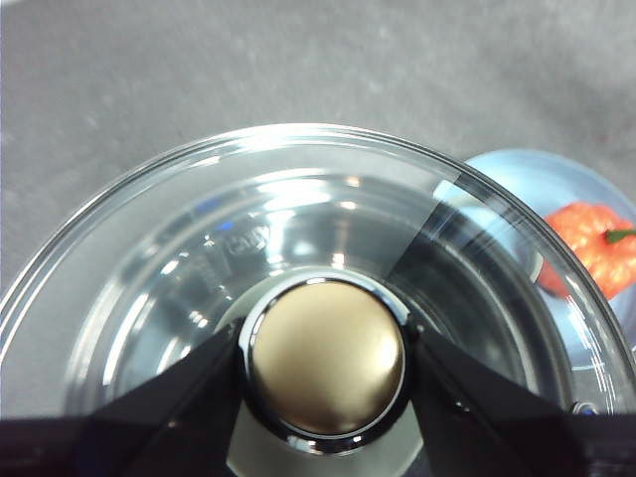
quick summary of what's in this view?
A gripper is at the knob of a clear lid over a shiny metal pot, with an orange pumpkin on a light blue plate to the right, all on a grey surface.

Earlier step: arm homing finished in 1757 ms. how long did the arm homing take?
1757 ms

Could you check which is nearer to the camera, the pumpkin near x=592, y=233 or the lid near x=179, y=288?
The lid

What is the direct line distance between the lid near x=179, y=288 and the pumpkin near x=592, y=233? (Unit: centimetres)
Roughly 31.6 centimetres

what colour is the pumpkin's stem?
The stem is green.

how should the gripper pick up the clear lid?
Grip it by the knob in the middle and lift it straight up gently, since it may be glass.

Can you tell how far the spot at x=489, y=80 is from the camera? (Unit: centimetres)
Roughly 51.3 centimetres

